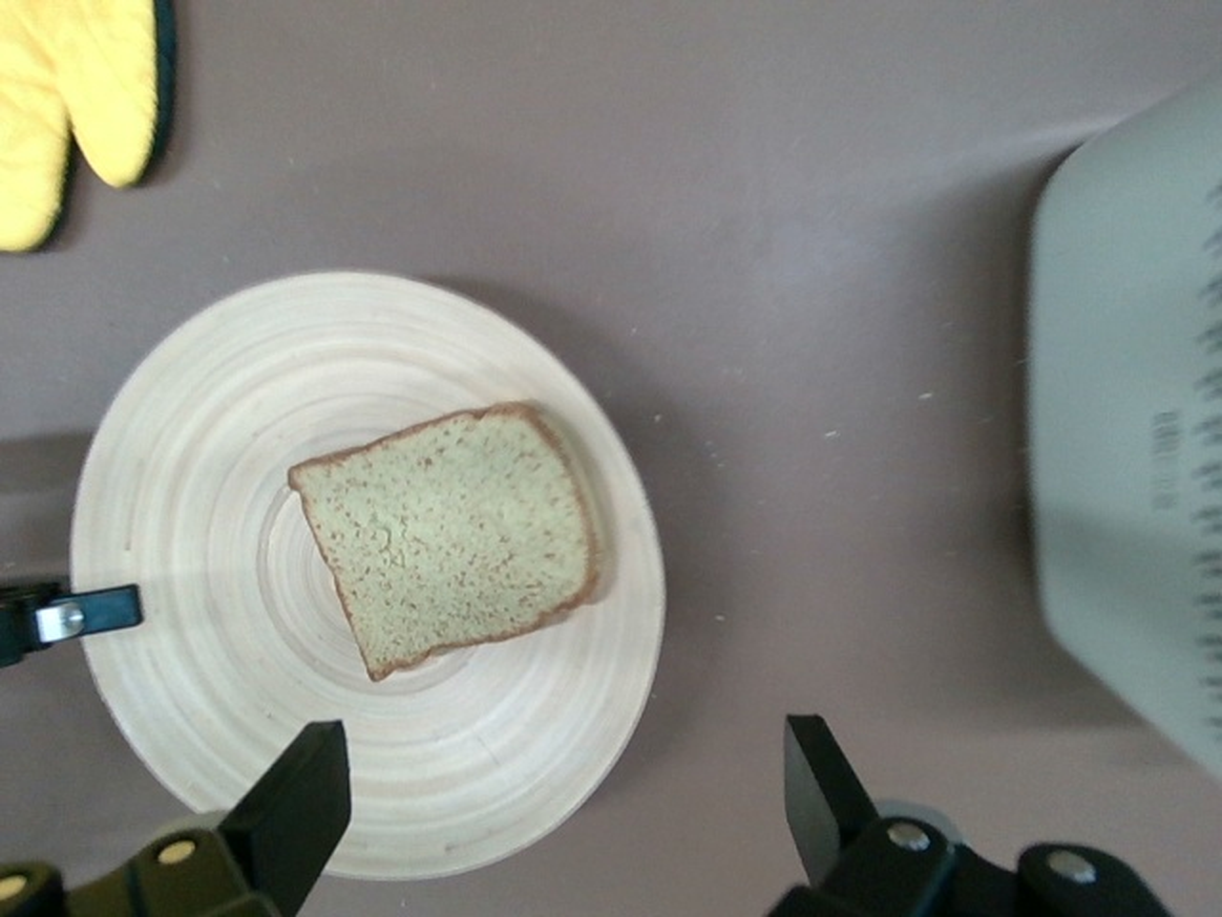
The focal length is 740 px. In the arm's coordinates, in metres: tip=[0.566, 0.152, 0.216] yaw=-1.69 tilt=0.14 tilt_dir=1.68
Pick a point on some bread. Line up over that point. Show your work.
Bread: pixel (451, 533)
Where the gripper would land: (640, 538)
Gap right in the image ≈ -0.088 m
Gap up in the image ≈ 0.000 m
Image right, in the arm's axes = (cos(yaw), sin(yaw)) = (cos(-1.69), sin(-1.69)) = (-0.119, -0.993)
Image up, in the arm's axes = (-sin(yaw), cos(yaw)) = (0.993, -0.119)
Move = gap right × image right + gap up × image up = -0.088 × (-0.119, -0.993) + 0.000 × (0.993, -0.119) = (0.010, 0.087) m
Target = tip + move = (0.566, 0.152) + (0.010, 0.087) = (0.576, 0.239) m
Distance to move = √(0.010² + 0.087²) = 0.088 m
Lined up already (within 0.02 m)? 0.088 ≥ 0.02, so no
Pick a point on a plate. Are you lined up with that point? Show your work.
Plate: pixel (212, 461)
Where the gripper would land: (640, 538)
Gap right in the image ≈ -0.214 m
Gap up in the image ≈ 0.031 m
Image right, in the arm's axes = (cos(yaw), sin(yaw)) = (cos(-1.69), sin(-1.69)) = (-0.119, -0.993)
Image up, in the arm's axes = (-sin(yaw), cos(yaw)) = (0.993, -0.119)
Move = gap right × image right + gap up × image up = -0.214 × (-0.119, -0.993) + 0.031 × (0.993, -0.119) = (0.056, 0.209) m
Target = tip + move = (0.566, 0.152) + (0.056, 0.209) = (0.622, 0.361) m
Distance to move = √(0.056² + 0.209²) = 0.216 m
Lined up (within 0.02 m)? 0.216 ≥ 0.02, so no
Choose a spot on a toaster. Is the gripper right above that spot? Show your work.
Toaster: pixel (1138, 495)
Where the gripper would land: (640, 538)
Gap right in the image ≈ 0.172 m
Gap up in the image ≈ 0.035 m
Image right, in the arm's axes = (cos(yaw), sin(yaw)) = (cos(-1.69), sin(-1.69)) = (-0.119, -0.993)
Image up, in the arm's axes = (-sin(yaw), cos(yaw)) = (0.993, -0.119)
Move = gap right × image right + gap up × image up = 0.172 × (-0.119, -0.993) + 0.035 × (0.993, -0.119) = (0.014, -0.175) m
Target = tip + move = (0.566, 0.152) + (0.014, -0.175) = (0.580, -0.023) m
Distance to move = √(0.014² + (-0.175)²) = 0.176 m
Lined up (within 0.02 m)? 0.176 ≥ 0.02, so no
